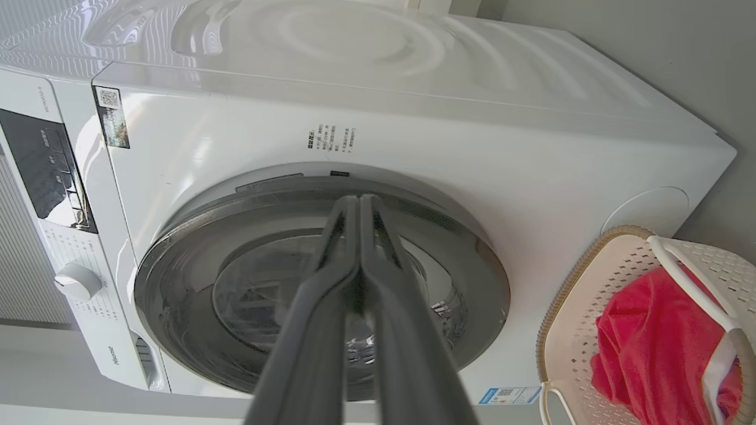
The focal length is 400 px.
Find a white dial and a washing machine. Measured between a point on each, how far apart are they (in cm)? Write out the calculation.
White dial: pixel (78, 283), depth ≈ 53.5 cm
Washing machine: pixel (205, 106), depth ≈ 40.2 cm
Offset across the image ≈ 30.8 cm
Depth offset = 53.5 − 40.2 = 13.3 cm
Distance = √(offset across the image² + depth offset²) = √(30.8² + 13.3²) = 33.5 cm
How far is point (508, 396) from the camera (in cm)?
63.9
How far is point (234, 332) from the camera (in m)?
0.560
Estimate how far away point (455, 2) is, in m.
1.239
